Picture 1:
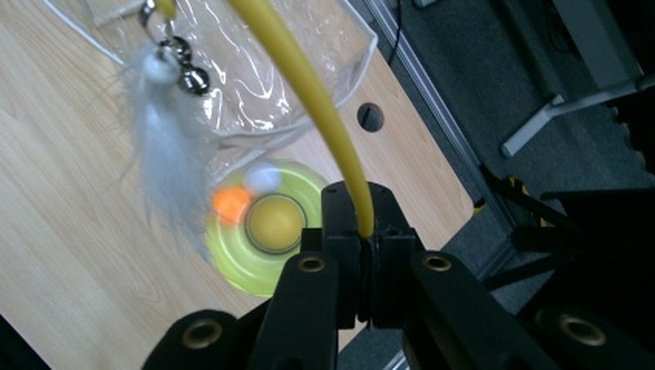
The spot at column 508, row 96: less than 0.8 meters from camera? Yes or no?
no

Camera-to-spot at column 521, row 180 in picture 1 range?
1.57 meters

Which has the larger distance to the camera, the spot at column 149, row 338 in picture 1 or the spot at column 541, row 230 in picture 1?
the spot at column 541, row 230 in picture 1

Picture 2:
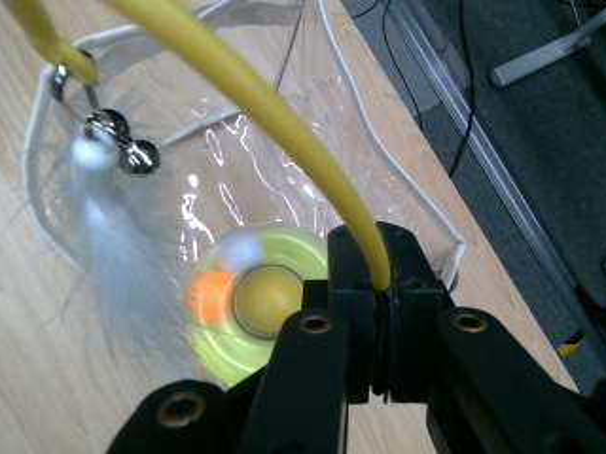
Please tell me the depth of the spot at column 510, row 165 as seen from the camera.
1.34 meters

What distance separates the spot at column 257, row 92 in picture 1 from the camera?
0.47 meters

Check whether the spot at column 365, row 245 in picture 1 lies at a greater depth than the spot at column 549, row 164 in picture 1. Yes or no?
no

